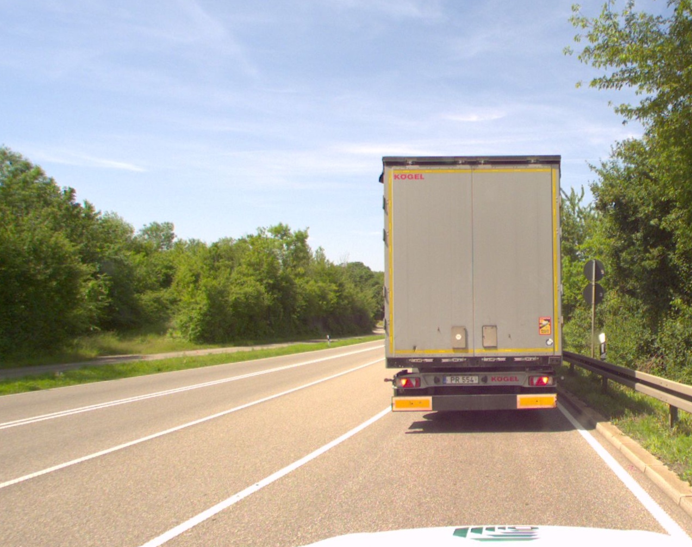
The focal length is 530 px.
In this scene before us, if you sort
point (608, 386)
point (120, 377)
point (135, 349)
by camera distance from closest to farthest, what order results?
point (608, 386)
point (120, 377)
point (135, 349)

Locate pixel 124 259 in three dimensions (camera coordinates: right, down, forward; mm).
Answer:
(-17689, -888, 52216)

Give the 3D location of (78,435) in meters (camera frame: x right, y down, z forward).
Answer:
(-3.76, 2.42, 8.98)

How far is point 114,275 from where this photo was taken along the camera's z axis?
159ft

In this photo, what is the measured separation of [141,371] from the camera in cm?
2181

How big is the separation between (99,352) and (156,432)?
29.3 metres

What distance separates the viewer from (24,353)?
1127 inches

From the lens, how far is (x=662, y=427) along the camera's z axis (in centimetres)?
585

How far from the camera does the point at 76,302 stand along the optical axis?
32.5 metres

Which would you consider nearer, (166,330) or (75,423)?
(75,423)

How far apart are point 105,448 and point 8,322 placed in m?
23.9

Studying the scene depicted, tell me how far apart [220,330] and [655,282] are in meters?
38.2

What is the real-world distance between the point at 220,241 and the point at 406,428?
7577cm

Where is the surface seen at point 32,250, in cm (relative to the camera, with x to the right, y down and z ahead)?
(-1413, -82, 3041)

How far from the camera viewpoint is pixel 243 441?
7731 millimetres

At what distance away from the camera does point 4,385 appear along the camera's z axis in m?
18.6

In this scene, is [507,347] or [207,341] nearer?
[507,347]

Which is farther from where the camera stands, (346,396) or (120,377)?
(120,377)

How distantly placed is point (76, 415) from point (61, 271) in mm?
21605

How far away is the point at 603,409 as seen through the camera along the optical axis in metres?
7.82

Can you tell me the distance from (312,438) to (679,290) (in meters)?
10.9

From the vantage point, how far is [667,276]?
12.9 m

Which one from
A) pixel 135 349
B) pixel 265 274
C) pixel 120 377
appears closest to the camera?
pixel 120 377
